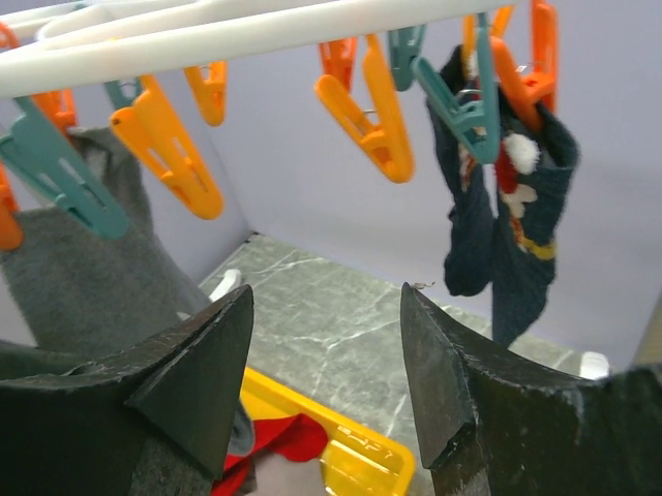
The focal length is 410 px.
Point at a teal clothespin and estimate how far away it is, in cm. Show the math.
Location: (39, 155)
Opposite edges: (38, 193), (80, 157)
Span in the image = sqrt((80 - 38)^2 + (193 - 157)^2) = 55 px
True span ≈ 2.2 cm
Depth = focal length * true span / span in the image = 410 * 2.2 / 55 = 16.4 cm
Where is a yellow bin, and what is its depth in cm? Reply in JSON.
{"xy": [366, 464], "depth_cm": 49.7}
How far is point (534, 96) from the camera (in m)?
0.185
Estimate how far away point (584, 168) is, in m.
0.405
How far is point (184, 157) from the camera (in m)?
0.178
